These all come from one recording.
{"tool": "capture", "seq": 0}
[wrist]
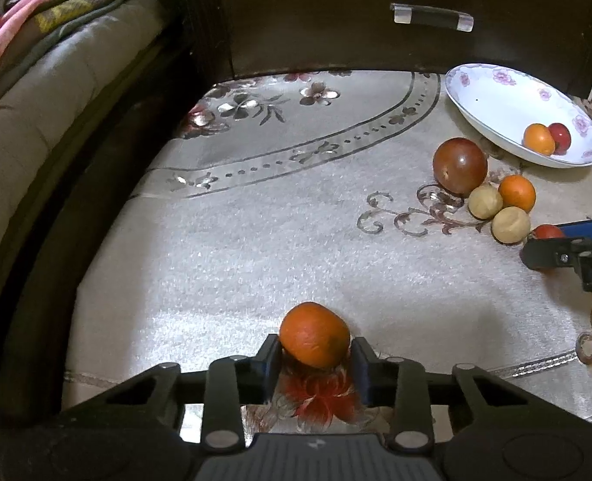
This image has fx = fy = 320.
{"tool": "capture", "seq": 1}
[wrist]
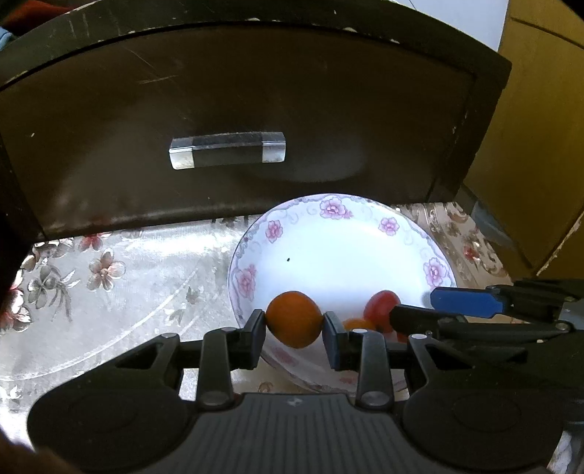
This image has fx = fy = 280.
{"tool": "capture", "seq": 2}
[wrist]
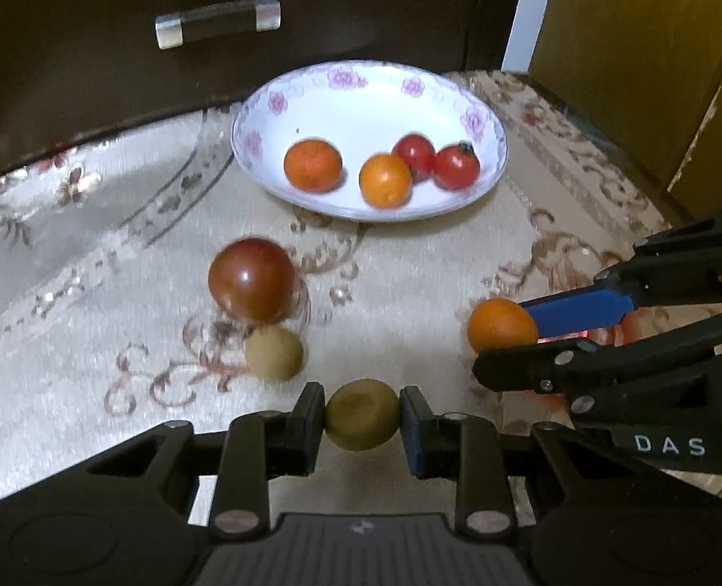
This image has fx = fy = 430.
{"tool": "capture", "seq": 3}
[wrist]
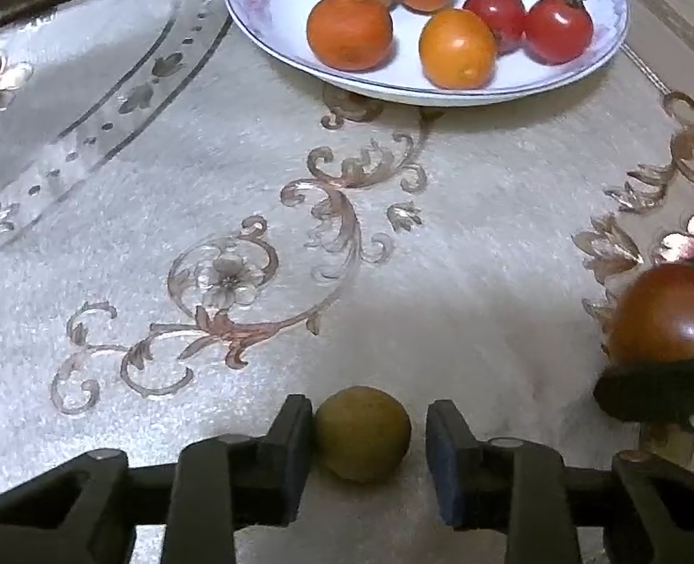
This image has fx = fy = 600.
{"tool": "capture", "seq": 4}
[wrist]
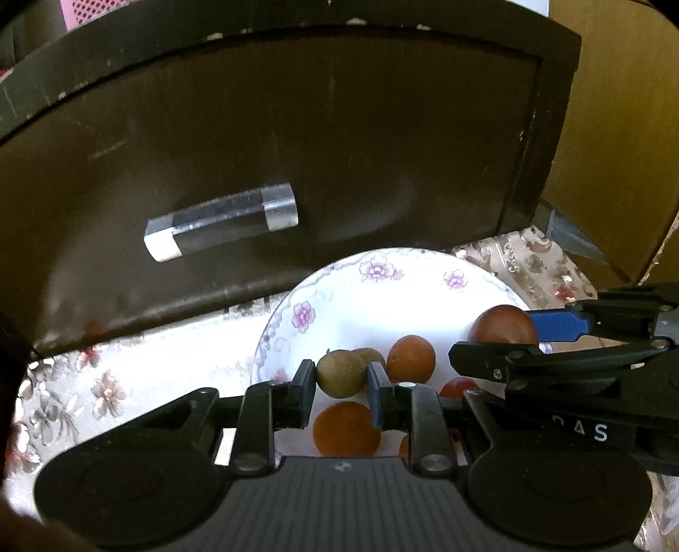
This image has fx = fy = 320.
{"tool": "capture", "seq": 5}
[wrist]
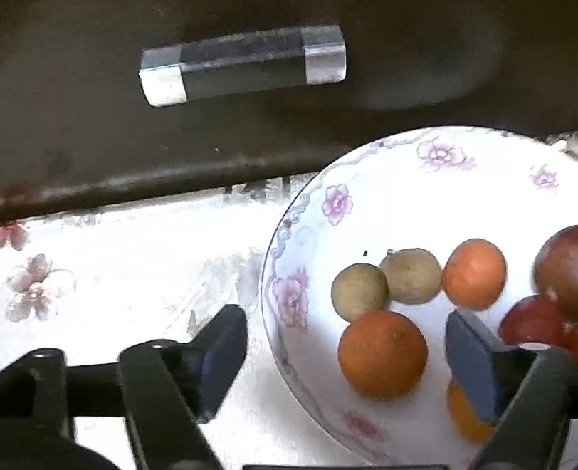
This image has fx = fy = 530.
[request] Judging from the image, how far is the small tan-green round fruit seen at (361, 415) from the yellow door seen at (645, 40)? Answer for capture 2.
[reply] The distance is about 830 millimetres.
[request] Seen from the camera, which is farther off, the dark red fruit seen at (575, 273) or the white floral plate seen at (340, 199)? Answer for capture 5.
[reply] The white floral plate lies farther out.
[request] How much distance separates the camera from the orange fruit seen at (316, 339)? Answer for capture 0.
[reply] It's about 132 millimetres away.
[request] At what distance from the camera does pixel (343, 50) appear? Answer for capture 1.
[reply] It's 169 millimetres away.
